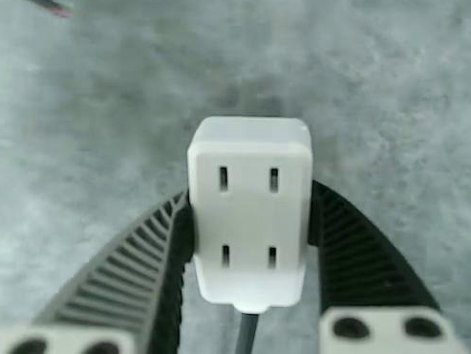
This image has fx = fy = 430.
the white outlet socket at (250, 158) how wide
About 30 millimeters
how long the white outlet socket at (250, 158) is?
About 56 millimeters
